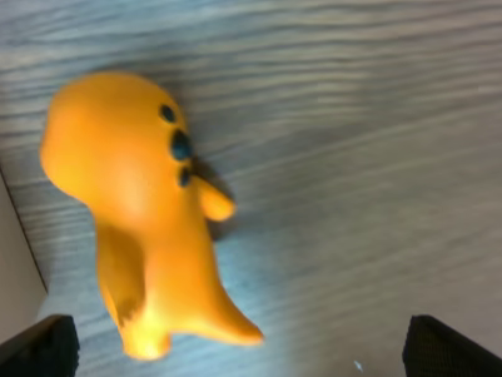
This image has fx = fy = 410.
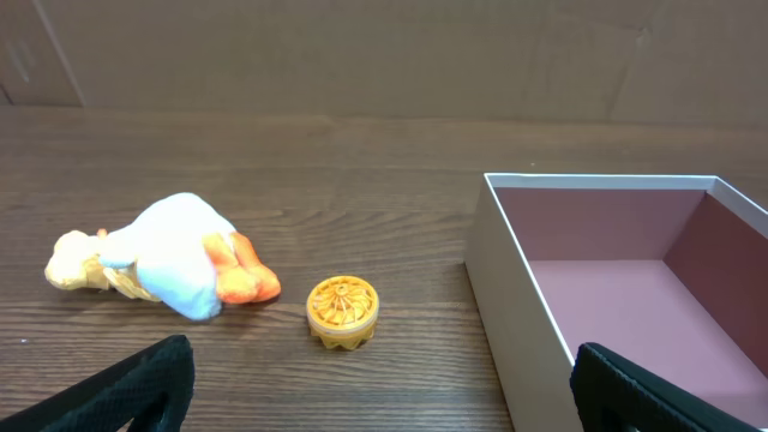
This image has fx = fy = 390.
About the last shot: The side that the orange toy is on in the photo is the left.
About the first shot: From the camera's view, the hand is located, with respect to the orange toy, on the right.
